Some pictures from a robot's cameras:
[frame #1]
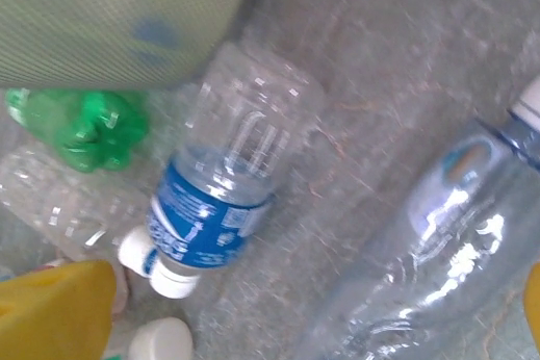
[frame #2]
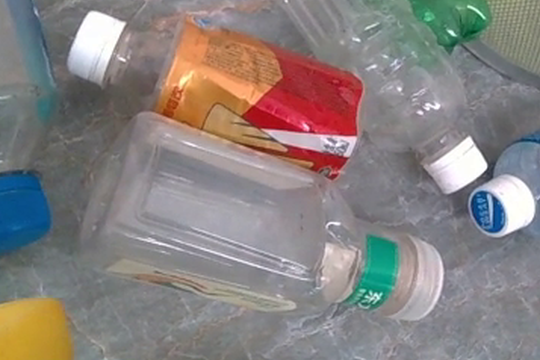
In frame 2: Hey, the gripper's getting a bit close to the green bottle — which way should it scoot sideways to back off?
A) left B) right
A
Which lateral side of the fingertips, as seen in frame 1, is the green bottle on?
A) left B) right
A
